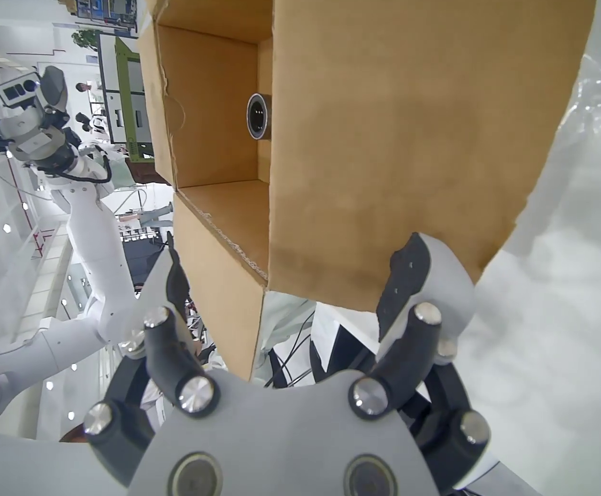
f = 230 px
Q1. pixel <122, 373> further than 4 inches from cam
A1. No

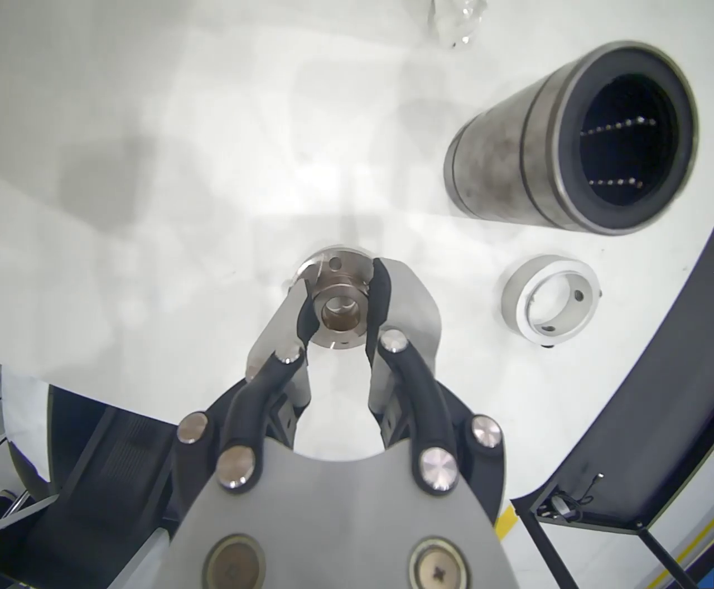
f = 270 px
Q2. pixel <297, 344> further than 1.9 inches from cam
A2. Yes

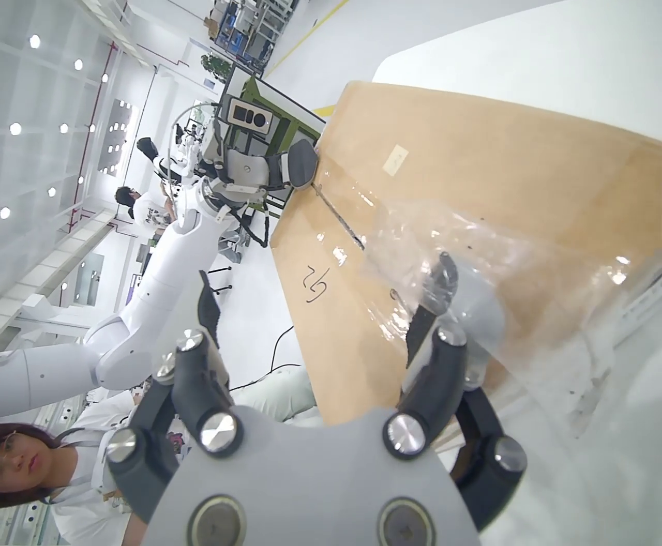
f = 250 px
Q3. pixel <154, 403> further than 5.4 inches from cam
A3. No

